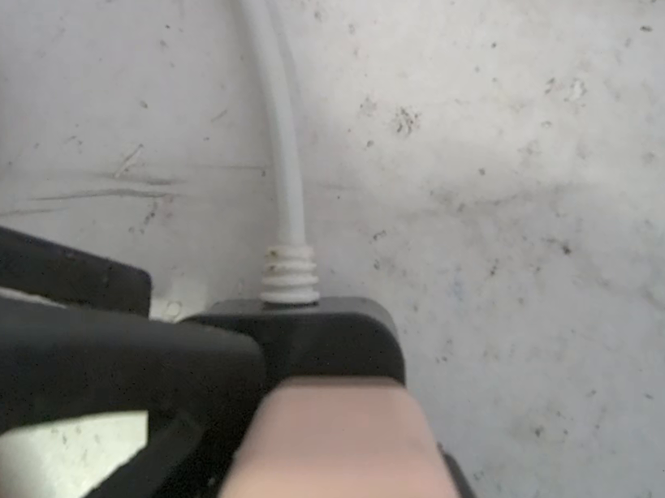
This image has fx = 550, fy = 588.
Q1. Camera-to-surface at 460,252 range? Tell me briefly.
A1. The surface at 460,252 is at a depth of 0.134 metres.

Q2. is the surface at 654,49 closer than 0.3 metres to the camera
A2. Yes.

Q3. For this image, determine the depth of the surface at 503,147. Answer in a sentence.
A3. In camera coordinates, the surface at 503,147 has a depth of 0.134 metres.

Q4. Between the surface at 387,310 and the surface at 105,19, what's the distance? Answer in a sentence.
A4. In the real scene, the surface at 387,310 and the surface at 105,19 are separated by 0.103 metres, point to point.

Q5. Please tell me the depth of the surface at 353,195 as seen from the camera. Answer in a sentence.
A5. From the lens, the surface at 353,195 is about 0.136 metres away.

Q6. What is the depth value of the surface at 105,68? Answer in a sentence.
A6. Relative to the camera, the surface at 105,68 sits at a depth of 0.142 metres.

